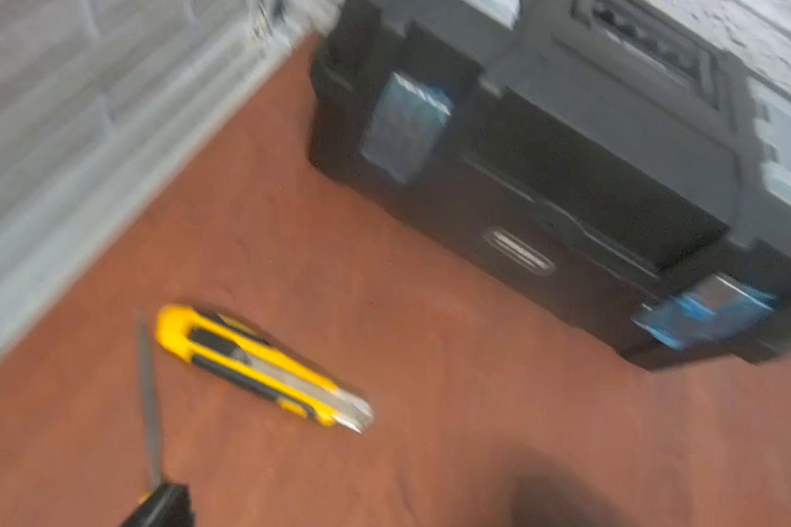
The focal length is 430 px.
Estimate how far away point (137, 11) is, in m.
0.336
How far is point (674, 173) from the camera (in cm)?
27.4
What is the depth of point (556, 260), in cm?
35.4
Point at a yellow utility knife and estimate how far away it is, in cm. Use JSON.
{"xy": [201, 336], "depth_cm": 29.5}
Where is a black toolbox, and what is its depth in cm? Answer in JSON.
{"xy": [541, 123], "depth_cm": 27.2}
